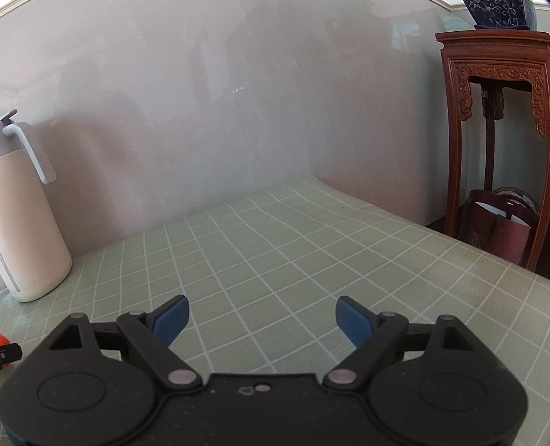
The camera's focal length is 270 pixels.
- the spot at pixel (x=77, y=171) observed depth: 358 millimetres
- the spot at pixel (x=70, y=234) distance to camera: 378 millimetres
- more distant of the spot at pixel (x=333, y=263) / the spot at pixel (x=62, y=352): the spot at pixel (x=333, y=263)
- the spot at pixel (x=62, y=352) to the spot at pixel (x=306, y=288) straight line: 197 millimetres
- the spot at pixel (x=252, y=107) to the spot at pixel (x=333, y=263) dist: 336 millimetres
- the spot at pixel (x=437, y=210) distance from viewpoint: 797 millimetres
